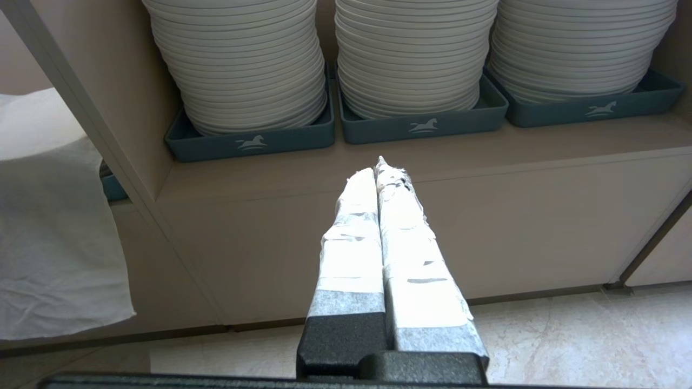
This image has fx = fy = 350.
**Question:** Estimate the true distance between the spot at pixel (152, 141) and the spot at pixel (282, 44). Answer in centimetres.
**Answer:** Somewhere around 23.1 cm.

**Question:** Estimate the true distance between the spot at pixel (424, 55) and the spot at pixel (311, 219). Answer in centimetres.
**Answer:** Somewhere around 28.1 cm.

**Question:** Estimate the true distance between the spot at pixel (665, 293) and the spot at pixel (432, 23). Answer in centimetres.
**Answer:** Somewhere around 79.2 cm.

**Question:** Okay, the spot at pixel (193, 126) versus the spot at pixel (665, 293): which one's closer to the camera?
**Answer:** The spot at pixel (193, 126) is nearer the lens.

